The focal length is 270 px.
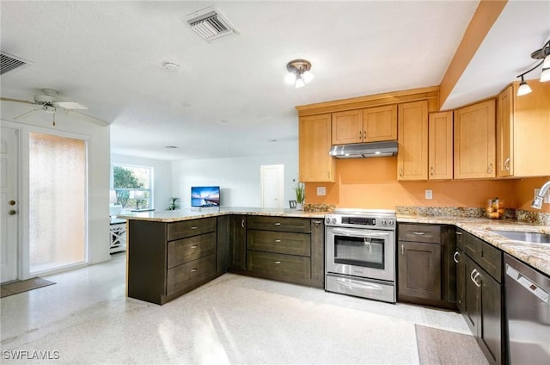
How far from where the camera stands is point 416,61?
2406 millimetres

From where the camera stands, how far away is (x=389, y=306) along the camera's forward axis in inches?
111

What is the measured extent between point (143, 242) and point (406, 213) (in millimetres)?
3128

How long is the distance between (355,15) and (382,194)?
2352 millimetres

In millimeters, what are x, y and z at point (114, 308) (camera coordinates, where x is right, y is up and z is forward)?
(-1618, -1271, 2697)

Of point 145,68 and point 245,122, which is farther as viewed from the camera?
point 245,122

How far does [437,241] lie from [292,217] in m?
1.57

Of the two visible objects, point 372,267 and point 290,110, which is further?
point 290,110

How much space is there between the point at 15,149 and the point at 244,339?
3886 mm

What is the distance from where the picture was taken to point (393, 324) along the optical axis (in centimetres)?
240

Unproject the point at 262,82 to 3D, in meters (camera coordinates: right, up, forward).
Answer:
(-0.13, 1.08, 2.88)

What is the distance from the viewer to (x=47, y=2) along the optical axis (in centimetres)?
166

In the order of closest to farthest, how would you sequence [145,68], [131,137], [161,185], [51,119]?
[145,68] → [51,119] → [131,137] → [161,185]

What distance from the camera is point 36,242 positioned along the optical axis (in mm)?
3791

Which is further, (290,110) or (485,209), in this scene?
(290,110)

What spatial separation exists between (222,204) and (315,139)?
5.87m

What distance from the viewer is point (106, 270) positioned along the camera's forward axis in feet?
13.1

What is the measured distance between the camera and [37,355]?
1946 mm

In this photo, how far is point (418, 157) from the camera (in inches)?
125

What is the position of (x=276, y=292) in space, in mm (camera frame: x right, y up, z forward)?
(15, -1296, 3160)

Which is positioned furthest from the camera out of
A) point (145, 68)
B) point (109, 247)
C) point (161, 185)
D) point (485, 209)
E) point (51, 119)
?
point (161, 185)

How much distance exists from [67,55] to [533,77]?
3888 millimetres

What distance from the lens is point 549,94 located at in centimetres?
218
